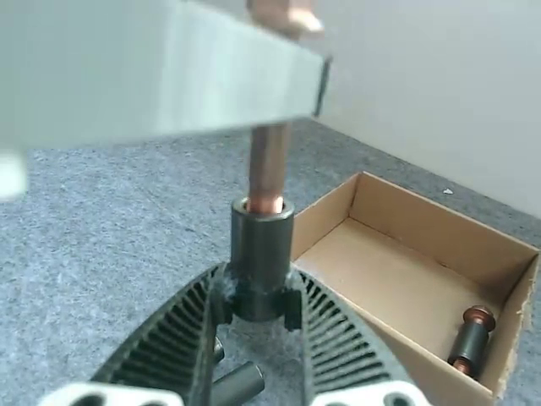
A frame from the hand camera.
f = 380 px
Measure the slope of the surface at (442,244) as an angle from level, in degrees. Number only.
90
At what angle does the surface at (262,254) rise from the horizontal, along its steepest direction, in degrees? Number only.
79
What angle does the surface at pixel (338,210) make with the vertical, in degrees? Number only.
1
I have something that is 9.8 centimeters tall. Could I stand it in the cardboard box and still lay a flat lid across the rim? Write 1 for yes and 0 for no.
0
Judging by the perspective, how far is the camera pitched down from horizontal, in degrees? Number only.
34
